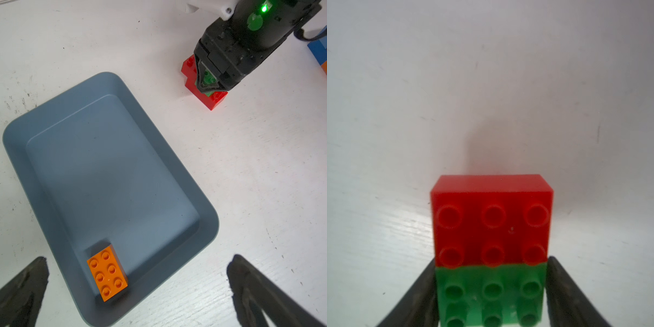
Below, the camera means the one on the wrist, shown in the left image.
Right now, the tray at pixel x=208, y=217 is 17.8 centimetres from the gripper tips.
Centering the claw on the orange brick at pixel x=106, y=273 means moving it 3.9 centimetres left and 12.4 centimetres down.
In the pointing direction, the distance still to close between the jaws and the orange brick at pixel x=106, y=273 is 7.7 centimetres.
